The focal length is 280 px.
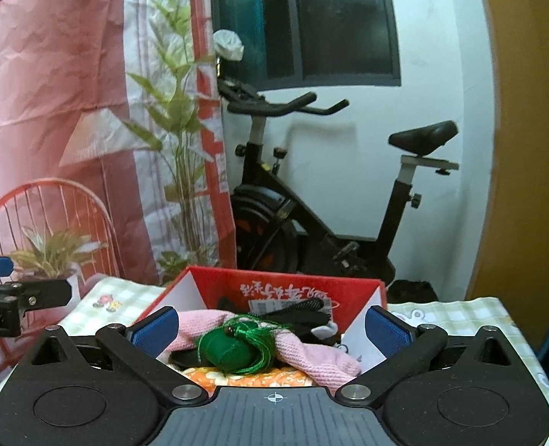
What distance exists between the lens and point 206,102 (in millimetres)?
931

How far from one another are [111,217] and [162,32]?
0.590m

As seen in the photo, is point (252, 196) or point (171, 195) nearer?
point (171, 195)

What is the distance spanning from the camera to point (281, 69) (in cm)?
140.4

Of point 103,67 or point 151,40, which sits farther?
point 151,40

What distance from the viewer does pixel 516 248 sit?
494mm

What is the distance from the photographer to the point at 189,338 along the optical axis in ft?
1.114

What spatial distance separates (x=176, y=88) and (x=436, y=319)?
93.8 centimetres

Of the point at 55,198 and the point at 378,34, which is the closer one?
the point at 55,198

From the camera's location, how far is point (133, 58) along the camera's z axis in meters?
0.643

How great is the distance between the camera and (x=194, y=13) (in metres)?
0.788

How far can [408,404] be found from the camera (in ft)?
0.153

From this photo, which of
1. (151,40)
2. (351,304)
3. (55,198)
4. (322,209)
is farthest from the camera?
(322,209)

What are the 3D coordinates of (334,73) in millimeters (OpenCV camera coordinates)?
(298, -747, 1266)

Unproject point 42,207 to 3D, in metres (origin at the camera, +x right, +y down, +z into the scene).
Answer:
(-0.526, -0.045, 0.495)

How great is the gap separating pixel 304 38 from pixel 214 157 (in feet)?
2.782

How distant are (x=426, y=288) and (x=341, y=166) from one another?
2.335ft

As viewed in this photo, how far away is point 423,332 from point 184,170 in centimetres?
91.2

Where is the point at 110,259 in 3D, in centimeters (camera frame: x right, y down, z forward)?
(-44.9, 9.6, 69.2)

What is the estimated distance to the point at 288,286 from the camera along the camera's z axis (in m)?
0.419

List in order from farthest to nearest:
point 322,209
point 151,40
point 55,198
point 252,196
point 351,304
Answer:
point 322,209 → point 252,196 → point 151,40 → point 55,198 → point 351,304

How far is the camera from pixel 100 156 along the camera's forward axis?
2.050ft

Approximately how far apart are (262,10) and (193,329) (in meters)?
1.720
